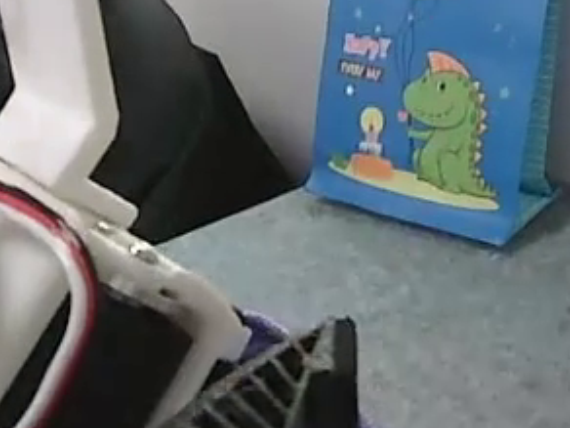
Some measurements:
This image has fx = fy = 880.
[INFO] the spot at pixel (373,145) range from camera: 25.5 inches.
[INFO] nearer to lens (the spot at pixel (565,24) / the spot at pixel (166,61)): The spot at pixel (565,24).
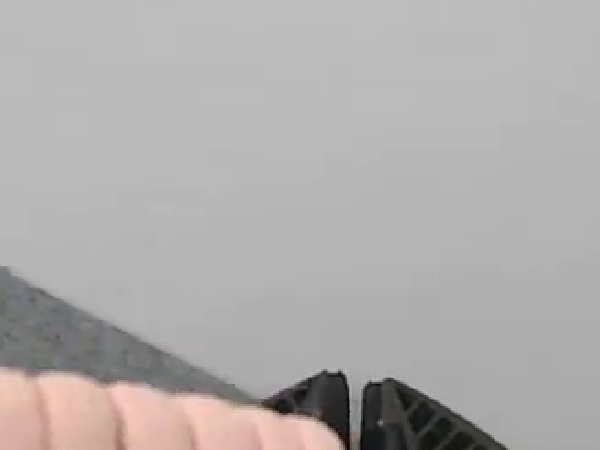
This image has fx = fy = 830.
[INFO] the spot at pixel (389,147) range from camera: 17.0 inches.
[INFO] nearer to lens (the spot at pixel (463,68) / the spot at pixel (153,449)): The spot at pixel (153,449).
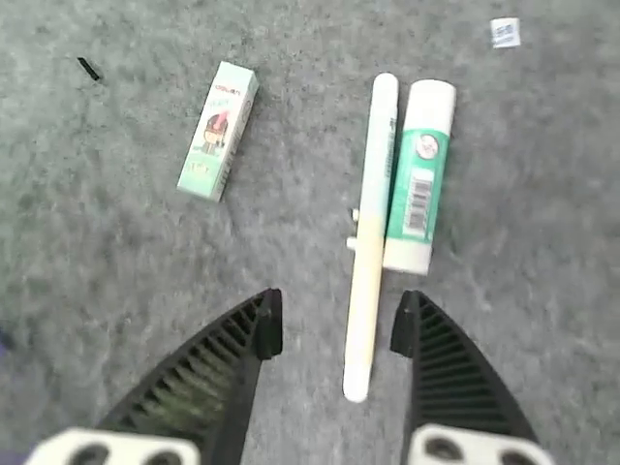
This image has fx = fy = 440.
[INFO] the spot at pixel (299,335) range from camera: 8.0 inches.
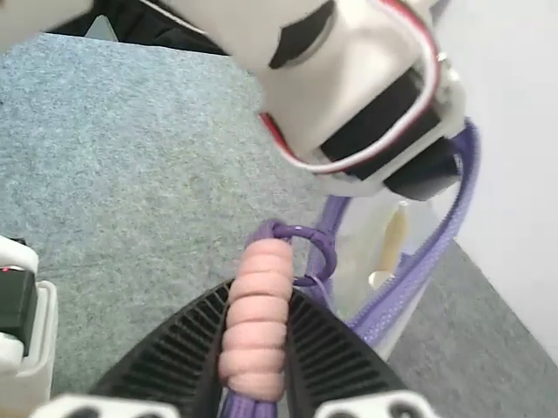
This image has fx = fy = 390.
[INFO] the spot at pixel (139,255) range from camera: 14.3 inches.
